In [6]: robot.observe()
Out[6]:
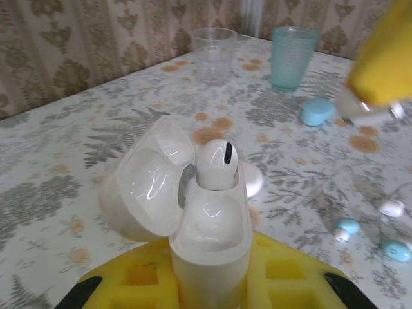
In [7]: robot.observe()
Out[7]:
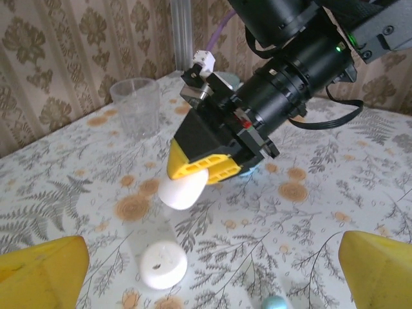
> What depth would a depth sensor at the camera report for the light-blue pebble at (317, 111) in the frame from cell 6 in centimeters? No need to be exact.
37
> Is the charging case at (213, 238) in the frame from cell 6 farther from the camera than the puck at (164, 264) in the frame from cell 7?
no
